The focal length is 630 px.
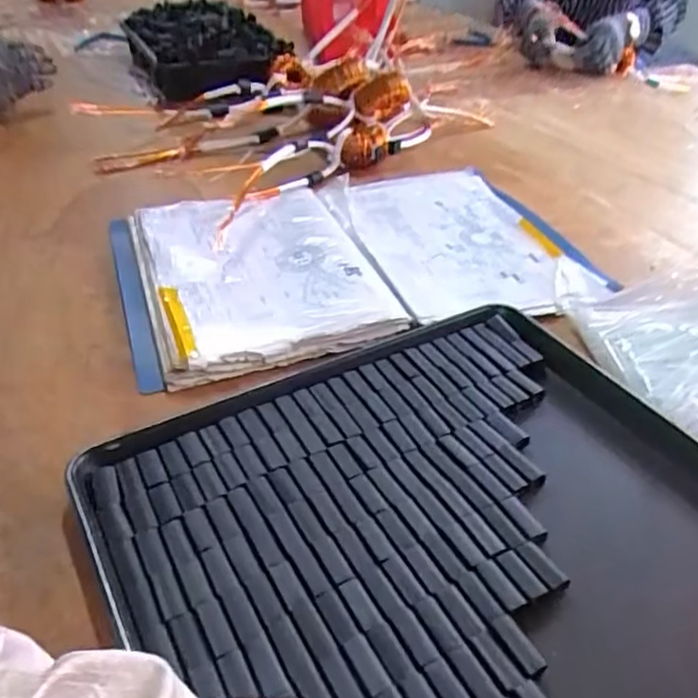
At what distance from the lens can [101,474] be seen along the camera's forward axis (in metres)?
0.42

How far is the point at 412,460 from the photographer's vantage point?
438mm

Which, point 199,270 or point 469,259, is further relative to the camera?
point 469,259

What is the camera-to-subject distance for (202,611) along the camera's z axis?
13.66 inches

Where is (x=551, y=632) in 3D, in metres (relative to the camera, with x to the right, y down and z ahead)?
(0.115, 0.161, 0.355)

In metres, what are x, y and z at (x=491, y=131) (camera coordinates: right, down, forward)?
(0.231, -0.353, 1.020)

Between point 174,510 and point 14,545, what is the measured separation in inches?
4.01

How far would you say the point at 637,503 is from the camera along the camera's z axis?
0.43 metres

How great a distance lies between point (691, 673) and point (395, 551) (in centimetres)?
17.4

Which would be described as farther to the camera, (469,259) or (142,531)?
(469,259)

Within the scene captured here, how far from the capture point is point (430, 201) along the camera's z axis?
0.77 m

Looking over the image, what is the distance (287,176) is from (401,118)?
0.22 metres

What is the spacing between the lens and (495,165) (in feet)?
3.04

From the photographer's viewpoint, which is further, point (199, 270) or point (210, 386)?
point (199, 270)

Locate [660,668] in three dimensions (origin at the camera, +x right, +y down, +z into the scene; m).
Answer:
(0.173, 0.177, 0.346)

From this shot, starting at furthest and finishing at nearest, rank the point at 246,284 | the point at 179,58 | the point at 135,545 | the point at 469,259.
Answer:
the point at 179,58
the point at 469,259
the point at 246,284
the point at 135,545

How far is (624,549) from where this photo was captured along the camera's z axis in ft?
1.33

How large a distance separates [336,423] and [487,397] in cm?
12.3

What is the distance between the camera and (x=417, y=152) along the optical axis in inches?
34.95

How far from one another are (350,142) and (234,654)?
2.223 feet

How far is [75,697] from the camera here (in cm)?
26.4

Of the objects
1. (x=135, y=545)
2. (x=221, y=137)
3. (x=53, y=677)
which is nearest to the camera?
(x=53, y=677)

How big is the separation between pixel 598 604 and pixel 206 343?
0.35 metres
